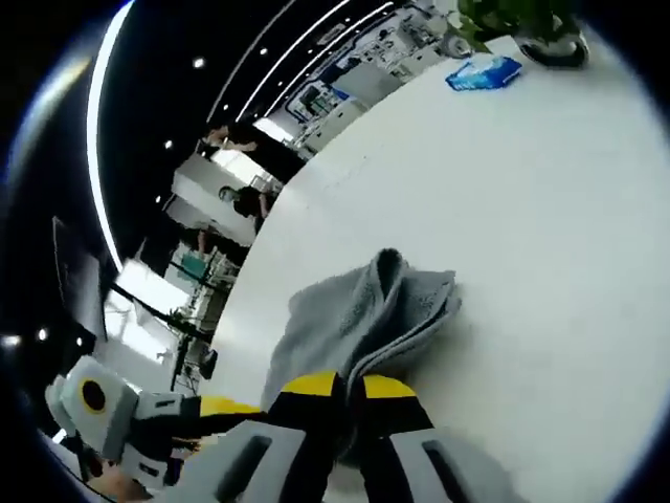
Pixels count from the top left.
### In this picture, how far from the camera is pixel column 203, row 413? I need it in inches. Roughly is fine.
roughly 4 in

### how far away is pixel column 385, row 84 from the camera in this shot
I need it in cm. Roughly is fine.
roughly 116 cm

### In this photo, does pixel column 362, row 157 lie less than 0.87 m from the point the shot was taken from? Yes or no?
yes

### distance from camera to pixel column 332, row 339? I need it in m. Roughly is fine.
roughly 0.17 m

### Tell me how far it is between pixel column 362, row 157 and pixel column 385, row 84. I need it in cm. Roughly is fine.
roughly 127 cm

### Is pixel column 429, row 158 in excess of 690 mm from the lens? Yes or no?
no

